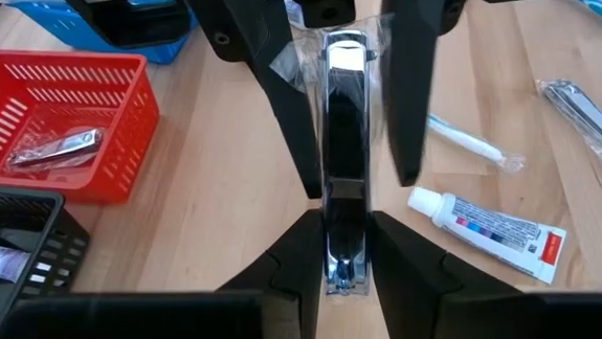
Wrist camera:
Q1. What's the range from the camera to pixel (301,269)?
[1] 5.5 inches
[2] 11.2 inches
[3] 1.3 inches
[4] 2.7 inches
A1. [4] 2.7 inches

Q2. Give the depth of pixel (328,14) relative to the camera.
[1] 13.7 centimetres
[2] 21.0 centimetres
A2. [1] 13.7 centimetres

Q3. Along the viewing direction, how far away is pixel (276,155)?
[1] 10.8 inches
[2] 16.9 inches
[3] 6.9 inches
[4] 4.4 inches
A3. [1] 10.8 inches

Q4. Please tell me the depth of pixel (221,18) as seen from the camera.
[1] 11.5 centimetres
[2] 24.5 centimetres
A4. [1] 11.5 centimetres

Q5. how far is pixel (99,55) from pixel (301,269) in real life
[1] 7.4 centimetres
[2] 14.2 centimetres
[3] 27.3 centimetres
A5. [3] 27.3 centimetres

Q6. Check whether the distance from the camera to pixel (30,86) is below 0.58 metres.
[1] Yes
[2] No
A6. [1] Yes

